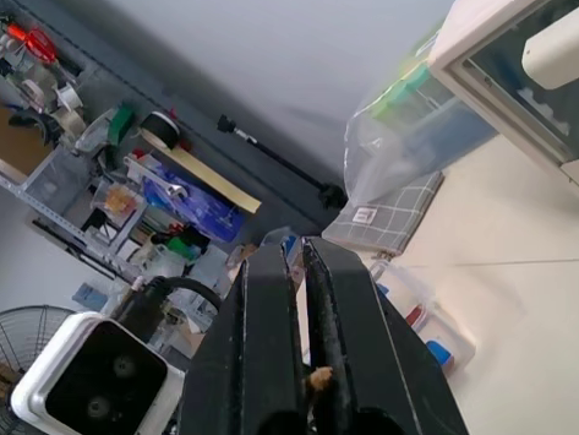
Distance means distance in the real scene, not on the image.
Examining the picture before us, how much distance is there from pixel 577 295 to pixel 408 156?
365 mm

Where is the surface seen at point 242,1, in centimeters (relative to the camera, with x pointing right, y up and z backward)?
(-9.3, 42.7, -95.0)

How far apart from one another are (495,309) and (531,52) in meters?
0.24

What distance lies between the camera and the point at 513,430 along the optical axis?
34.3cm

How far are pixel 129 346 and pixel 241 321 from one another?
0.498ft

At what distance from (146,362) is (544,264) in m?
0.36

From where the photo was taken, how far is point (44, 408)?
180 mm

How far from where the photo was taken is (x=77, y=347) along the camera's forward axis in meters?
0.19

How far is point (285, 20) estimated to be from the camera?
3.068 feet

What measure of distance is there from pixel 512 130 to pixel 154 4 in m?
0.98

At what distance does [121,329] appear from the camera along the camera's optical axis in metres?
0.20

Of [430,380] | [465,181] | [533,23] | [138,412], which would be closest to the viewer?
[430,380]

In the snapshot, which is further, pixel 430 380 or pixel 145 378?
pixel 145 378

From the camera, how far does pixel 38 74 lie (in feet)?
4.83

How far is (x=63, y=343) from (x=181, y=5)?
1025mm

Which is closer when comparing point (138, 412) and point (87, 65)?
point (138, 412)

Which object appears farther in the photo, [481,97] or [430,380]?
[481,97]

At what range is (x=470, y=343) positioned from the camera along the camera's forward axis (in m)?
0.43

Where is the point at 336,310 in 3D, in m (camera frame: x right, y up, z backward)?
(0.007, -0.014, -0.071)

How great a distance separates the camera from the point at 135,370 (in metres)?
0.20

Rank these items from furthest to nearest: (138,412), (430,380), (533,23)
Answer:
(533,23)
(138,412)
(430,380)

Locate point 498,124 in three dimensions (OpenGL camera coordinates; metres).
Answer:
(0.160, 0.071, -0.375)

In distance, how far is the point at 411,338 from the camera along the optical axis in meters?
0.07
